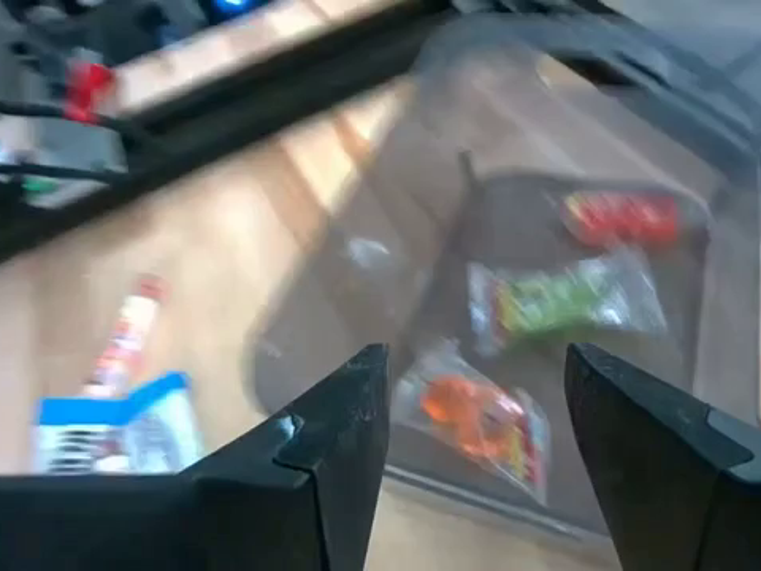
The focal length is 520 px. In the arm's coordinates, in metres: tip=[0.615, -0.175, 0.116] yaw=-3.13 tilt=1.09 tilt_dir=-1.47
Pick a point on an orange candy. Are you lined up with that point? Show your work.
Orange candy: at (478, 416)
Going straight down, the gripper lands at: (522, 511)
Gap right in the picture ≈ -0.014 m
Gap up in the picture ≈ 0.034 m
Picture right, in the arm's axes = (cos(yaw), sin(yaw)) = (cos(-3.13), sin(-3.13)) = (-1.000, -0.012)
Picture up, in the arm's axes = (-sin(yaw), cos(yaw)) = (0.012, -1.000)
Move = gap right × picture right + gap up × picture up = -0.014 × (-1.000, -0.012) + 0.034 × (0.012, -1.000) = (0.014, -0.034) m
Target = tip + move = (0.615, -0.175) + (0.014, -0.034) = (0.629, -0.209) m
Length of the move = √(0.014² + (-0.034)²) = 0.037 m
Lined up (within 0.02 m)? 0.037 ≥ 0.02, so no
